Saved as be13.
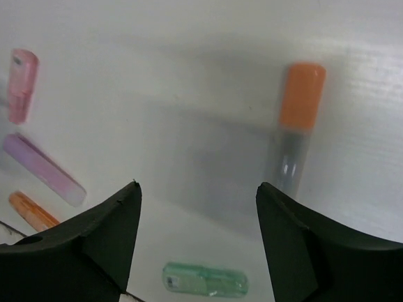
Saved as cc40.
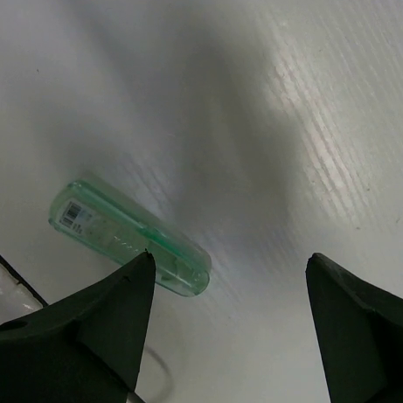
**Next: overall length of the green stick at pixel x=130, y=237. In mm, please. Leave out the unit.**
83

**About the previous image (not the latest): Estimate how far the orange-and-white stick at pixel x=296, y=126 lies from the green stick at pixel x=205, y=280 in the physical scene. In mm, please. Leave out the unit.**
163

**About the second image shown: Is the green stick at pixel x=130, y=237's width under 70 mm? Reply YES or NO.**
YES

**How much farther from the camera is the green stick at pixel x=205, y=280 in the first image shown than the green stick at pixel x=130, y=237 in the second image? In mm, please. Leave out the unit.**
86

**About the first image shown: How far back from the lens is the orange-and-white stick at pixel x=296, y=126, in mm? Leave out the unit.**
187

